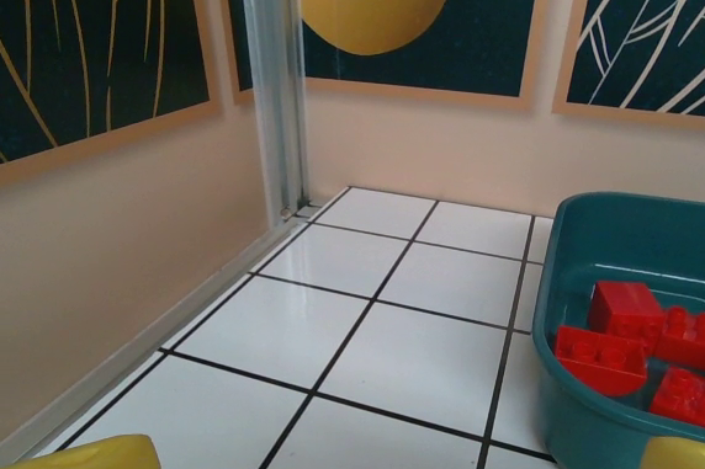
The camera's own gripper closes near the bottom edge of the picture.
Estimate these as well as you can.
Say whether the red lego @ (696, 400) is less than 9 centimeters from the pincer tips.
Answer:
no
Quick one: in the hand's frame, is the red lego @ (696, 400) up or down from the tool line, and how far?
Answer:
down 9.3 centimeters
